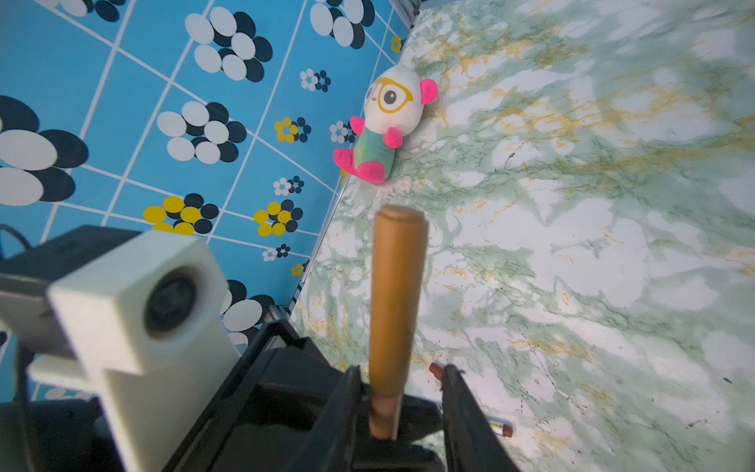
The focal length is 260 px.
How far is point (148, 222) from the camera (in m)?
0.429
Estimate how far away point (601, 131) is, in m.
0.291
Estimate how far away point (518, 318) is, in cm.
29.7
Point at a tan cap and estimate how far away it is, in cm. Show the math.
Pixel: (398, 294)
Endpoints: (370, 321), (416, 323)
Size in pixels = √((416 − 370)² + (323 − 321)²) = 46 px
Real size ≈ 1.3 cm
Distance from the camera = focal length × real size ÷ size in pixels = 260 × 1.3 ÷ 46 = 7.3 cm
